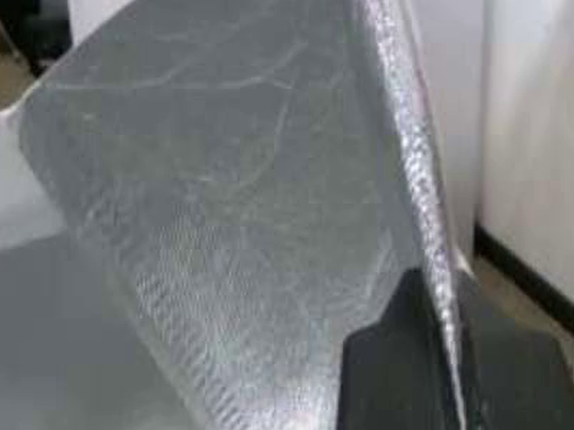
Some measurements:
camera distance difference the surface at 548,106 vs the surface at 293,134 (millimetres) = 1137
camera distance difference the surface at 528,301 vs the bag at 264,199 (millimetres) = 1236
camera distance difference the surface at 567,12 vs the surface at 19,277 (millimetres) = 1020
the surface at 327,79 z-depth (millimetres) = 198
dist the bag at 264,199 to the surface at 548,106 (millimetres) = 1256
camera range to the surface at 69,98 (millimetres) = 211
